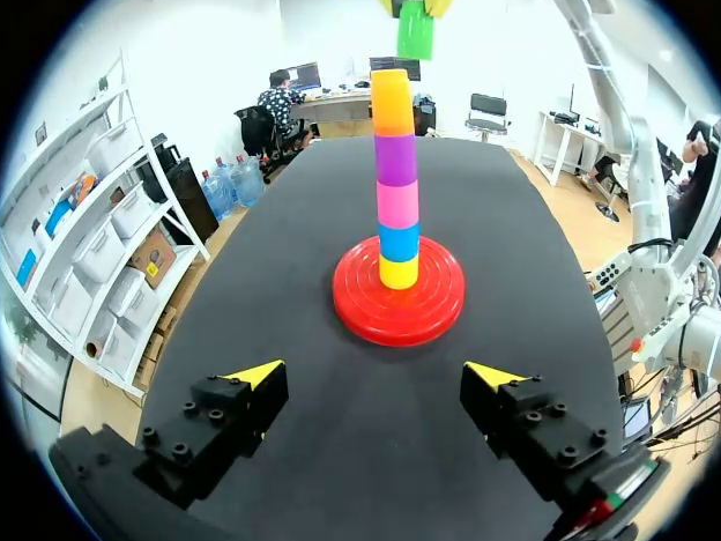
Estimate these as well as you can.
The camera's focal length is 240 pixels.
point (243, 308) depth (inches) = 12.7
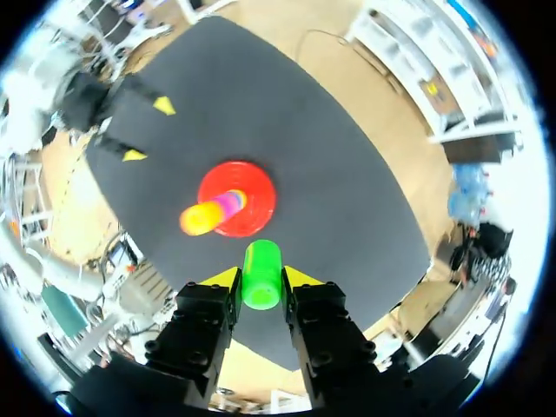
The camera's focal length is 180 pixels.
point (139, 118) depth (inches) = 15.1
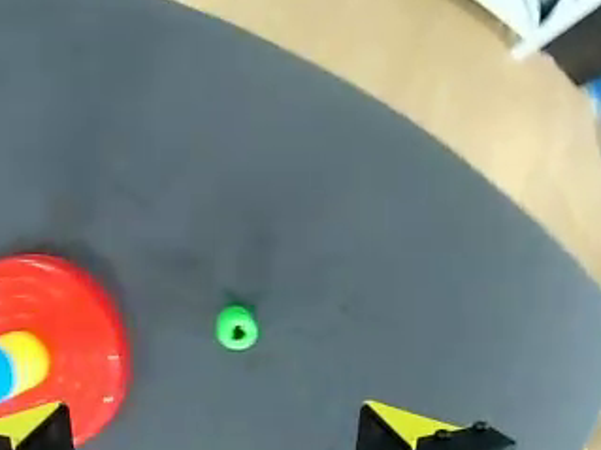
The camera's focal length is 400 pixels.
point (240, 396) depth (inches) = 11.6
